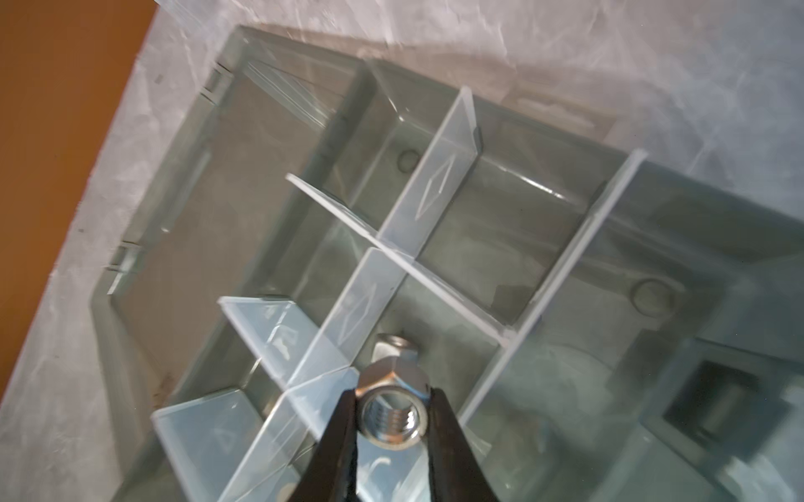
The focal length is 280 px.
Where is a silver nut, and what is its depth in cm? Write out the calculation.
Position in the image: (392, 393)
Endpoints: (357, 400), (427, 405)
Size in pixels = sqrt((427 - 357)**2 + (405 - 400)**2) = 70 px
Physical size ~ 2.1 cm
Depth = focal length * physical size / size in pixels = 280 * 2.1 / 70 = 8.4 cm
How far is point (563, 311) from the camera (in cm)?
13.8
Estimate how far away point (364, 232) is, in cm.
12.3
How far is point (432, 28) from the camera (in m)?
0.197
